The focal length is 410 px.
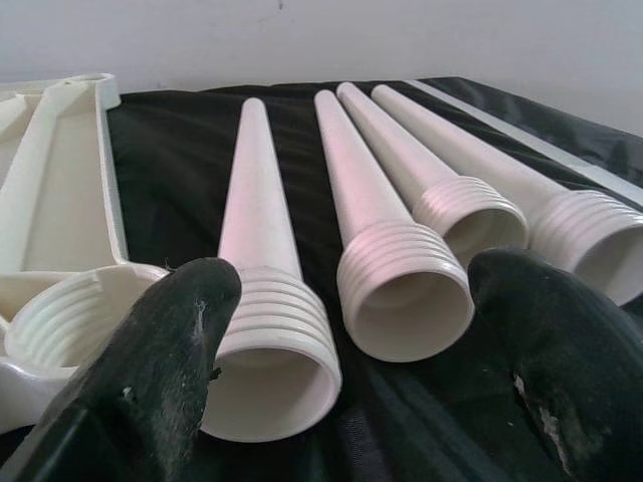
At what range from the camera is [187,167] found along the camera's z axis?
0.377 metres

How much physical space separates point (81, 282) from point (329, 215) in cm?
17.5

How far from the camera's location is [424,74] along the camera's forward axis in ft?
2.033

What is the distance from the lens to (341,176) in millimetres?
274

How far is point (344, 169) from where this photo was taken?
0.279m

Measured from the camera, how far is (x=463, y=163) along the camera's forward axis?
11.77 inches

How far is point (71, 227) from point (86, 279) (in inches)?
4.37

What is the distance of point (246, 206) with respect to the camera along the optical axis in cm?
23.0

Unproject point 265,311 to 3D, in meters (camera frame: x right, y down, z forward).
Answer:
(-0.020, 0.027, 0.143)

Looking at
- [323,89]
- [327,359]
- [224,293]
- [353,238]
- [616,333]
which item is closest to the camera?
[616,333]

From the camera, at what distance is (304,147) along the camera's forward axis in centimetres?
42.6

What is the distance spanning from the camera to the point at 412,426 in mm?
156

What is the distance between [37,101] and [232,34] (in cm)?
26.1

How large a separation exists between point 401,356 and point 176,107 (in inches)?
18.82

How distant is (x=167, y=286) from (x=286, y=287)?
0.084 m

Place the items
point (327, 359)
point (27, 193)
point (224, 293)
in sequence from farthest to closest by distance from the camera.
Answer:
point (27, 193), point (327, 359), point (224, 293)

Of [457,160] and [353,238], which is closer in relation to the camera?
[353,238]

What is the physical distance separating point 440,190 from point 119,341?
0.632ft

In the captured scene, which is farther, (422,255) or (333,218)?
(333,218)

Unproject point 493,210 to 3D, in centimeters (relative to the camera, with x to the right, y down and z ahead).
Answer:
(9.6, -1.4, 22.8)

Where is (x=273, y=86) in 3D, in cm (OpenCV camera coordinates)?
(-7.2, -21.5, 58.6)

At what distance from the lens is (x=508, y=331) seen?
8.1cm

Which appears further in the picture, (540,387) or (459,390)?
(459,390)
